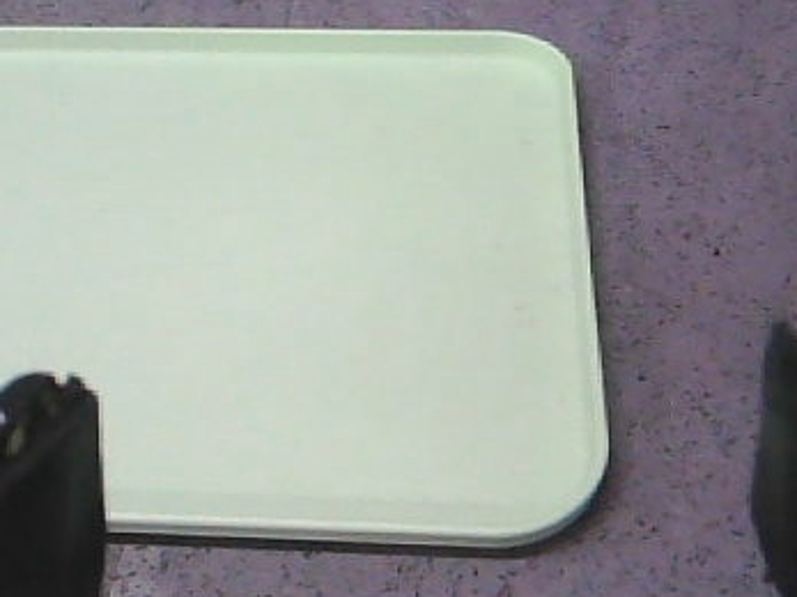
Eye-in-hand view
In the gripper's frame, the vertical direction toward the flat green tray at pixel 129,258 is down.
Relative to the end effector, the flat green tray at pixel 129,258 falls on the left.
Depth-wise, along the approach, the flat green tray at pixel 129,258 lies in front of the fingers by 27.9 centimetres.
